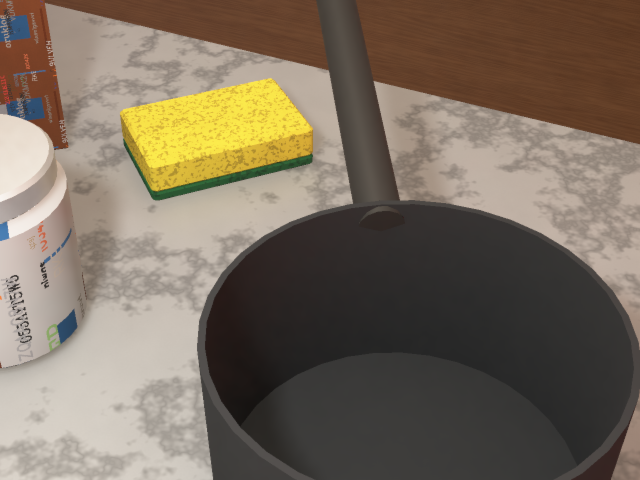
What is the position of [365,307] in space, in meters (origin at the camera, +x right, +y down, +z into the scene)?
(0.022, 0.032, 0.508)

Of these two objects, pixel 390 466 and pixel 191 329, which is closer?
pixel 390 466

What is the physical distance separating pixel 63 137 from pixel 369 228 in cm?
26.9

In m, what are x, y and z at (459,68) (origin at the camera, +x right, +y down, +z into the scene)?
(0.307, -0.378, 2.327)

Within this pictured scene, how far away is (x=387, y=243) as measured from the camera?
0.486m

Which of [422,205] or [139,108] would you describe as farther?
[139,108]

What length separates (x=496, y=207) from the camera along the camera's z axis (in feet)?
2.064

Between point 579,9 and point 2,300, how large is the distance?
2.283 m

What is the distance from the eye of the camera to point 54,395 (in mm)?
508

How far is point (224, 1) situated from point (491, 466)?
2221 mm

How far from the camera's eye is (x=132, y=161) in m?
0.660

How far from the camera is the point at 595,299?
0.437 metres

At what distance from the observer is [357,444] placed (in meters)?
0.482

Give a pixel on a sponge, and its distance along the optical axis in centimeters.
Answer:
(215, 138), 63.5 centimeters

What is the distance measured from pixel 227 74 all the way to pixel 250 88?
0.072 metres

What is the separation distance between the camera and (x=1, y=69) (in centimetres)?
62.6

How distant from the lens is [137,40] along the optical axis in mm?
783

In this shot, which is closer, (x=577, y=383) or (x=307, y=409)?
(x=577, y=383)
